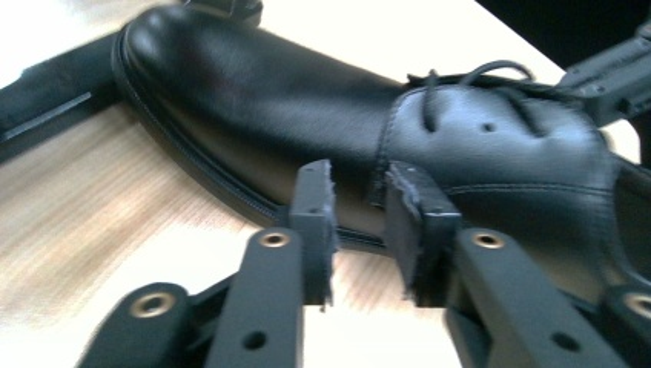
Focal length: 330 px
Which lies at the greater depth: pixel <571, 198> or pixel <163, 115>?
Pixel <163, 115>
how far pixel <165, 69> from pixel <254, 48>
Around 1.6 inches
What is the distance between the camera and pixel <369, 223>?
Around 5.2 inches
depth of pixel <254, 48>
Around 5.7 inches
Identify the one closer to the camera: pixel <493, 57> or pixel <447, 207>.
Pixel <447, 207>
